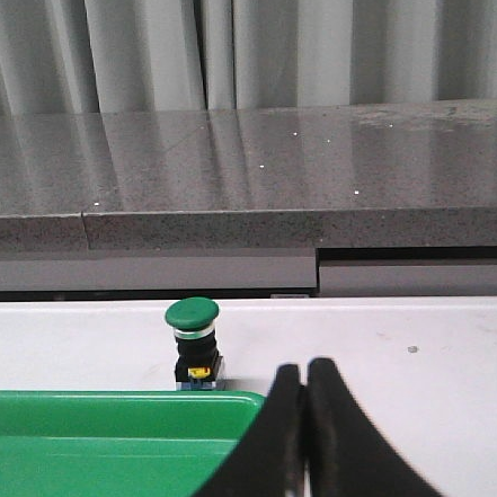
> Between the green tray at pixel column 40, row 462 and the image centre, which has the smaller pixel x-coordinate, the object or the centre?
The object.
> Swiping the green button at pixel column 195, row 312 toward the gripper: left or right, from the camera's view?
Right.
